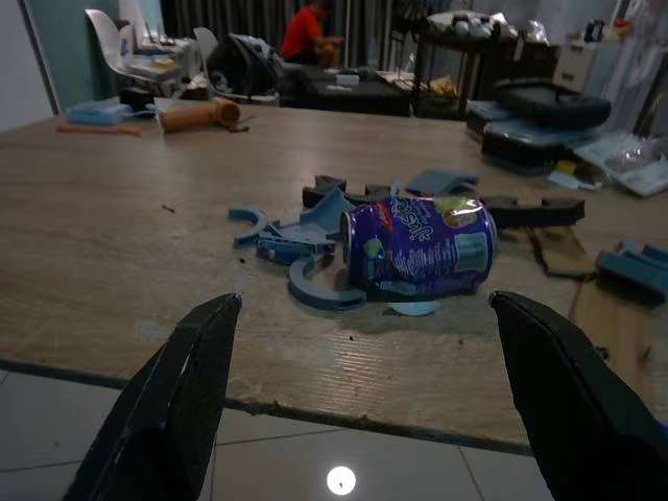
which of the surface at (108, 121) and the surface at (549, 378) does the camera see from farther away The surface at (108, 121), it's more distant.
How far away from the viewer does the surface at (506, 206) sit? It's about 0.338 metres away.
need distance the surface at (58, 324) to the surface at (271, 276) Somewhere around 0.134 metres.
